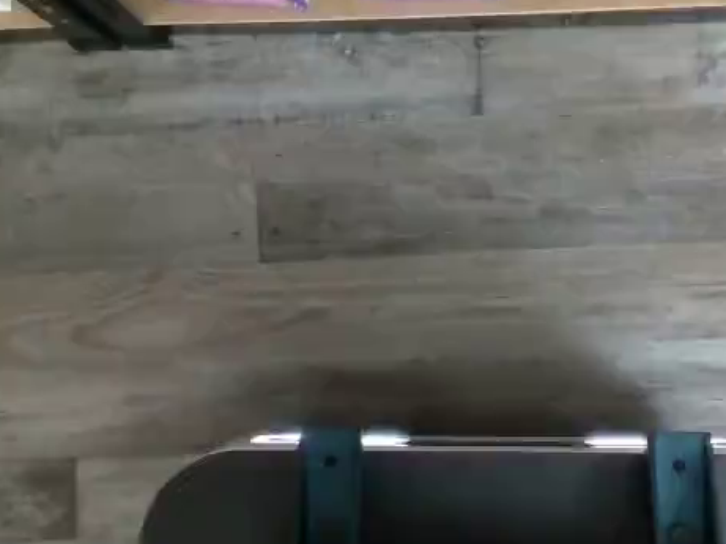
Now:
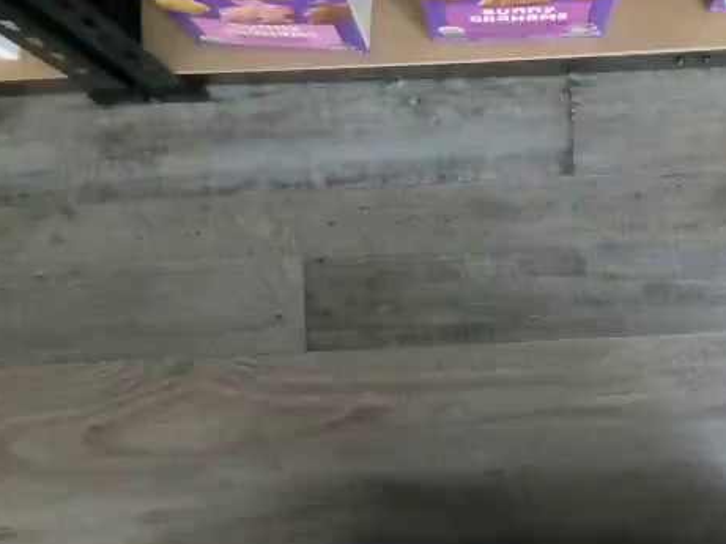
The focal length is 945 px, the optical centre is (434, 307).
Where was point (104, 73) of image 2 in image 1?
[84, 24]
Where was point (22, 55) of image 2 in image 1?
[14, 8]
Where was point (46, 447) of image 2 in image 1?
[38, 343]
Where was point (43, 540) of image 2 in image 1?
[37, 421]
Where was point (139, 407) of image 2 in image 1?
[117, 310]
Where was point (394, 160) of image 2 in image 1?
[332, 101]
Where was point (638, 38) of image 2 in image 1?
[531, 0]
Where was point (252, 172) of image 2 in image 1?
[211, 111]
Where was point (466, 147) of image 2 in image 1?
[393, 91]
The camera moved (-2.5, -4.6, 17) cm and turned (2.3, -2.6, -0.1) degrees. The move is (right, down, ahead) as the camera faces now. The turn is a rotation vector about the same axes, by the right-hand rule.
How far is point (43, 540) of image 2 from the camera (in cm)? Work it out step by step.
In image 1: (37, 421)
Lens distortion: small
Without the rotation = (37, 421) rotated by (-2.3, 2.6, 0.1) degrees = (84, 457)
Shift in y = 457 − 540 = -83 px
Pixels from centre = 457 − 307 = 150 px
Depth = (focal length × move down − pixels from centre × move ahead) ÷ shift = (945 × (-4.6) − 150 × 17) ÷ (-83) = (-4347 − 2550) ÷ (-83) = -6897 ÷ (-83) = 83.1 cm
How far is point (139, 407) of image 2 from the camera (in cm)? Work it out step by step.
In image 1: (117, 310)
Lens distortion: small
Without the rotation = (117, 310) rotated by (-2.3, 2.6, 0.1) degrees = (164, 347)
Shift in y = 347 − 407 = -60 px
Pixels from centre = 347 − 307 = 40 px
Depth = (focal length × move down − pixels from centre × move ahead) ÷ shift = (945 × (-4.6) − 40 × 17) ÷ (-60) = (-4347 − 680) ÷ (-60) = -5027 ÷ (-60) = 83.8 cm
